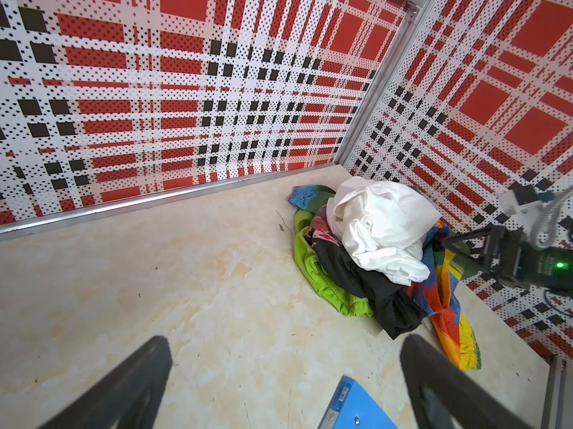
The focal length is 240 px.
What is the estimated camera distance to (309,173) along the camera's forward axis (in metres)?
0.748

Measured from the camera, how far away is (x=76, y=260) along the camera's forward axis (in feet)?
1.218

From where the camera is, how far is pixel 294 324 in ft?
1.368

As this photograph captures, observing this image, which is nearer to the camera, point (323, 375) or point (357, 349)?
point (323, 375)

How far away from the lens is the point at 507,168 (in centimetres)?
55.6

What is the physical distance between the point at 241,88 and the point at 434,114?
50.8cm

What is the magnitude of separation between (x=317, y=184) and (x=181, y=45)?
46.9 centimetres

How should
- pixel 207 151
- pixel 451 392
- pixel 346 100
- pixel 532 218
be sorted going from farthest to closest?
1. pixel 346 100
2. pixel 207 151
3. pixel 532 218
4. pixel 451 392

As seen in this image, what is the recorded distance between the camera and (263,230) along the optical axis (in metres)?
0.533

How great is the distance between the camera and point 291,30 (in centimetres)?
46.3

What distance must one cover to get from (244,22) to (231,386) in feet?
1.746

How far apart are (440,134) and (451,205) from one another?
181 mm

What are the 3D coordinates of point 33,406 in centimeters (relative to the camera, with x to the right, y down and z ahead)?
(-27.8, 19.7, 26.3)

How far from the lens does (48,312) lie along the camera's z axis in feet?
1.050

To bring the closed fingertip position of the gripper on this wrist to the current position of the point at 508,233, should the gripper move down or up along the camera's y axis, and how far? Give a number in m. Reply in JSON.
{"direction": "up", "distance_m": 0.024}

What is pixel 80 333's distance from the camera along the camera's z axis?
1.038 ft

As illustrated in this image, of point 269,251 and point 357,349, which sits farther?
point 269,251

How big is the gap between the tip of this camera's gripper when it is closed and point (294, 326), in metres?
0.346

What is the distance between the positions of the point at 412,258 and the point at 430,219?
11.0cm

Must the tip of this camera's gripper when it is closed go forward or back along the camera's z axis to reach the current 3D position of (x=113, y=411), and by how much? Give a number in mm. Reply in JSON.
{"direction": "back", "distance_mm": 27}

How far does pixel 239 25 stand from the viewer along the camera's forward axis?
404 mm

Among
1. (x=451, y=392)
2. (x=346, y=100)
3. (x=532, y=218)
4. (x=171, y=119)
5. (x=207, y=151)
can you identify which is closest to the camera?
(x=451, y=392)

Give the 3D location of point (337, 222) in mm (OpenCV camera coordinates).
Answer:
(100, 15, 469)

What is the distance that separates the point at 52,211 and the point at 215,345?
1.243ft

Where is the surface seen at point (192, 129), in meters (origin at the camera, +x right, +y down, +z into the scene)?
(-0.194, -0.164, 0.491)

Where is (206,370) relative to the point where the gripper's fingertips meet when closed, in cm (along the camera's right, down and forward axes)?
(-10.9, 15.2, 23.9)

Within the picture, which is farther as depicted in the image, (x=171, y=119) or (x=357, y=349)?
(x=171, y=119)
